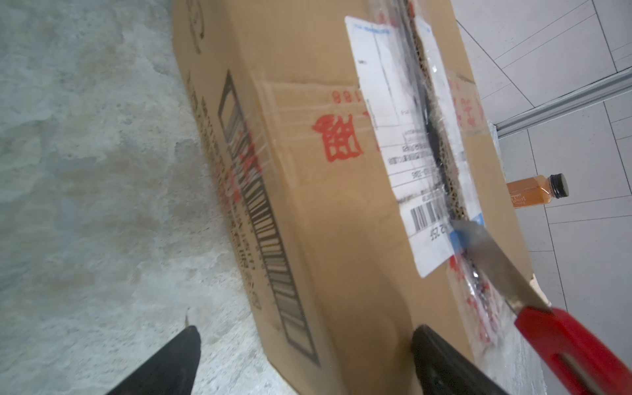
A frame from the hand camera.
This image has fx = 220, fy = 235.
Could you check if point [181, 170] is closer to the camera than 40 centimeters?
yes

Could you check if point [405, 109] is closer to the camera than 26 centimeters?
yes

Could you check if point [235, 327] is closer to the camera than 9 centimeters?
no

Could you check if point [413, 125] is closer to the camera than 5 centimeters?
no

